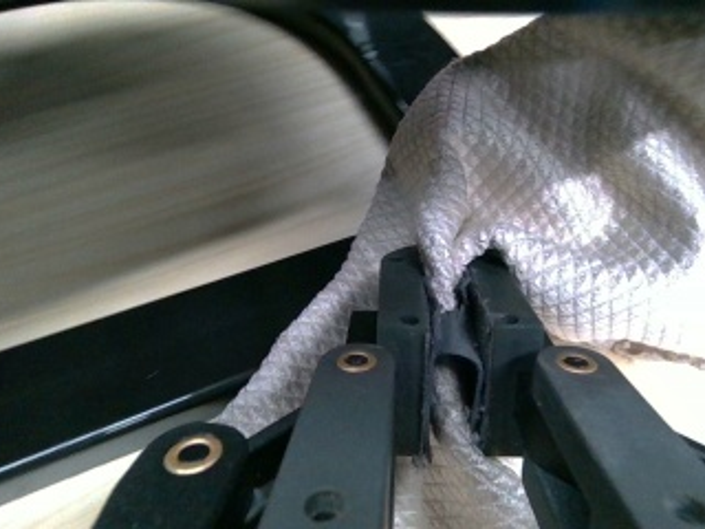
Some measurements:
foreground pick, the white cloth seen at <615, 186> vs point <91, 408> - The white cloth seen at <615, 186>
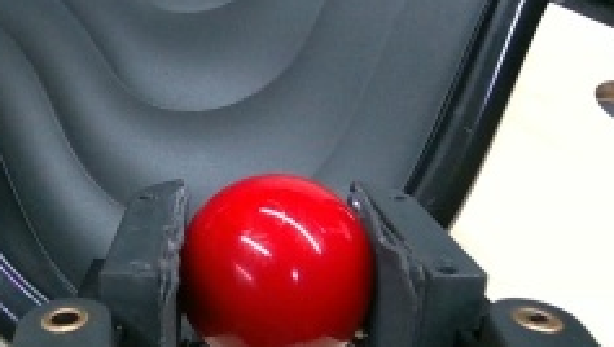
foreground pick, point <589, 198> vs the red ball seen at <281, 273> - The red ball seen at <281, 273>
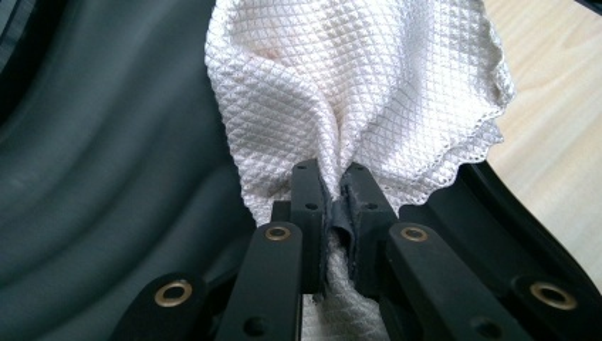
foreground pick, point <256, 111> vs point <225, 283> - Point <225, 283>
